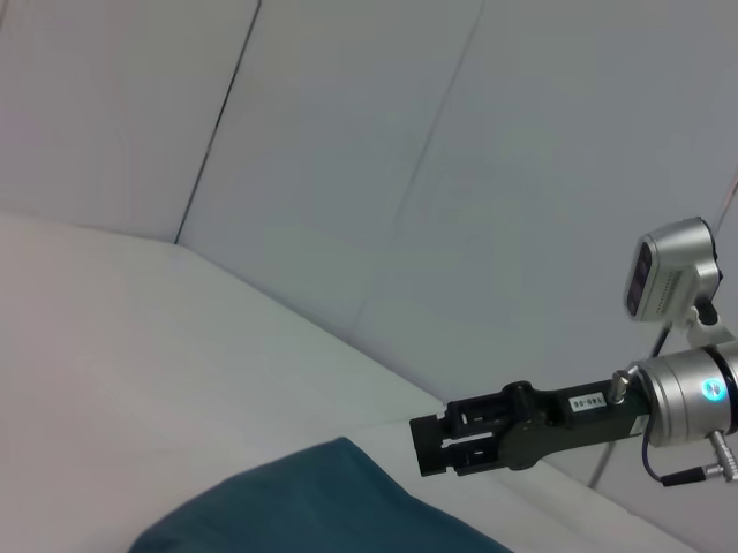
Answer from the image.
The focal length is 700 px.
how far is it point (362,532) to point (564,32)
Options: 147.5cm | 67.4cm
Answer: 67.4cm
camera to point (362,532) distance pls
Options: 48.5cm | 33.8cm
Answer: 48.5cm
How far does point (362,366) lie from the point of view of this shot?
Options: 93.8cm | 186.7cm | 132.3cm | 263.5cm
Answer: 93.8cm
How far does point (564,32) lie from the point of view of this shot?
Options: 46.4cm | 88.2cm
Answer: 88.2cm
camera to point (47,61) distance pls
Options: 91.7cm | 56.5cm | 148.7cm | 241.3cm
Answer: 91.7cm
Looking at this photo, is point (630,90) farther from the camera than point (95,376)?
Options: No | Yes
Answer: Yes
What's the distance from my viewpoint to point (50,467)?
Options: 15.0cm | 25.2cm | 42.5cm
Answer: 42.5cm
